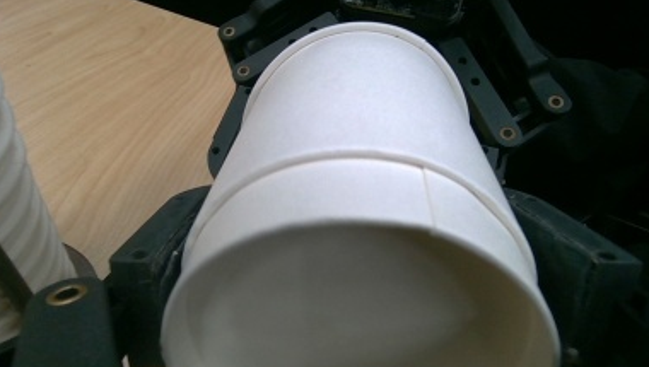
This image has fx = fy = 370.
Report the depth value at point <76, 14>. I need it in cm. 41.8
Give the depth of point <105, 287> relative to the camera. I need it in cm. 6.5
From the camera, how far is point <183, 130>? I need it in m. 0.327
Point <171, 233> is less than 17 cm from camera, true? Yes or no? yes
